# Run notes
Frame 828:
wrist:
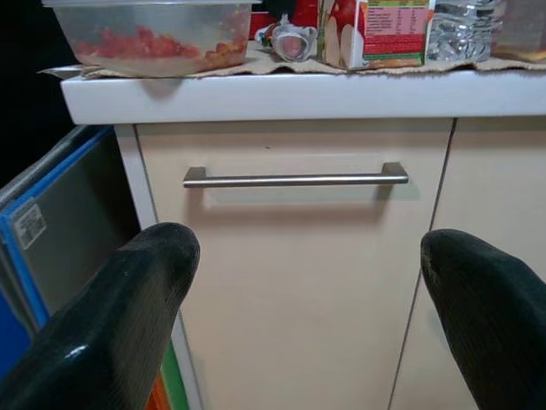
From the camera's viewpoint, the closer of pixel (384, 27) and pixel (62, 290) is pixel (384, 27).
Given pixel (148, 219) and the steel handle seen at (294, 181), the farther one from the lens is pixel (148, 219).
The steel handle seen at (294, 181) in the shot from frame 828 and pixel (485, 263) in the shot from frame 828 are 252 millimeters apart.
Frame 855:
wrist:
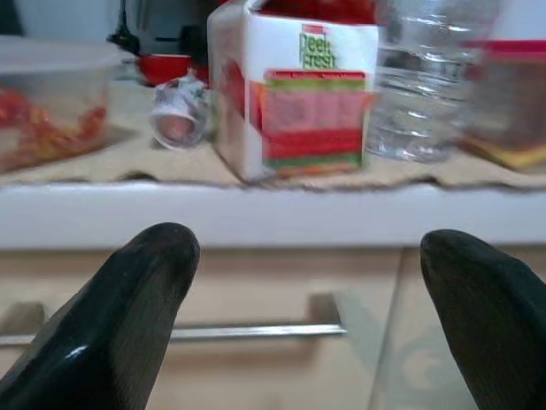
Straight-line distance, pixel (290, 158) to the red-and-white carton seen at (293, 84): 41 millimeters.
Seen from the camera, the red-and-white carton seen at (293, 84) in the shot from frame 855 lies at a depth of 194 millimeters.
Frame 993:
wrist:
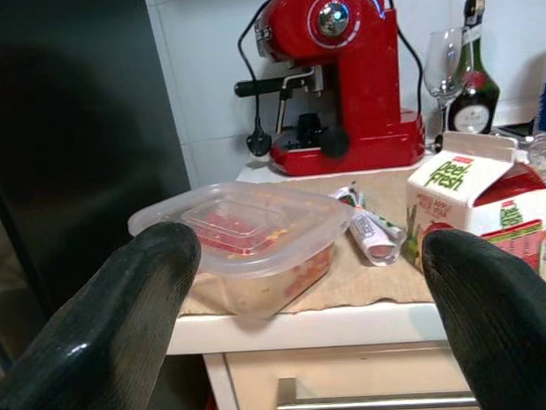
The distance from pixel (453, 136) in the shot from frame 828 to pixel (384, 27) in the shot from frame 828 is 120 millimeters.
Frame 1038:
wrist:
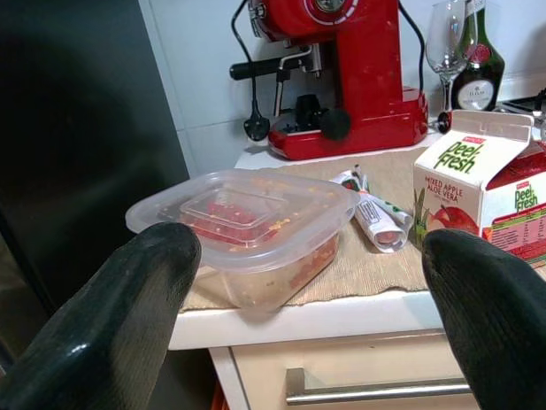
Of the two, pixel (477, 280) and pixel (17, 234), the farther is pixel (17, 234).
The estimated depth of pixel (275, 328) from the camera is 277 millimeters.
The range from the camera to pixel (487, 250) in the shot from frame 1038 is 76 millimeters.
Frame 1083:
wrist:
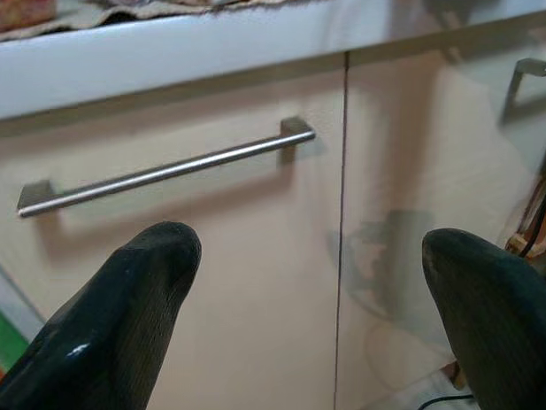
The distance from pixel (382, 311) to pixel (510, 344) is 481 millimeters.
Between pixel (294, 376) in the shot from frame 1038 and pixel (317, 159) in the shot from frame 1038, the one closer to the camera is pixel (294, 376) in the shot from frame 1038.
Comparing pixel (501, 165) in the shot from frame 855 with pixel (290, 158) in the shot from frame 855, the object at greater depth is pixel (501, 165) in the shot from frame 855.
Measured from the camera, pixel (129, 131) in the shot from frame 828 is 328 millimeters away.
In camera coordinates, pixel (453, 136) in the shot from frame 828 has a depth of 324 millimeters.
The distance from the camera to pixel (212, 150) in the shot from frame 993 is 813 millimeters.
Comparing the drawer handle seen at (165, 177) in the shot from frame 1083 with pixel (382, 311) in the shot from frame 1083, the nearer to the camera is the drawer handle seen at (165, 177) in the shot from frame 1083.
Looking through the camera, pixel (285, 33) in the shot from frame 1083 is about 226 millimeters away.
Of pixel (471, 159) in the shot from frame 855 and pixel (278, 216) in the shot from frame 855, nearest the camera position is pixel (278, 216) in the shot from frame 855.
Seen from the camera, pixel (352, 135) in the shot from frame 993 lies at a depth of 583 millimeters.
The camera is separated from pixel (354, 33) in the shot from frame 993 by 537 millimeters.
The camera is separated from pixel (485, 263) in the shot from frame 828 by 74 millimeters.
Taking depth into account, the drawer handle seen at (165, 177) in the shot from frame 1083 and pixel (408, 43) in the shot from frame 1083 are 210 millimeters apart.
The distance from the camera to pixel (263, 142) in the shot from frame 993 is 663 millimeters.
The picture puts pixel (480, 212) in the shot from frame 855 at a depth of 234 millimeters.
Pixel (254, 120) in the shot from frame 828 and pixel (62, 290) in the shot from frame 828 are 226 millimeters apart.
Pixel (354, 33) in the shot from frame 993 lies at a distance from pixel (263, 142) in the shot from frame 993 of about 236 millimeters.
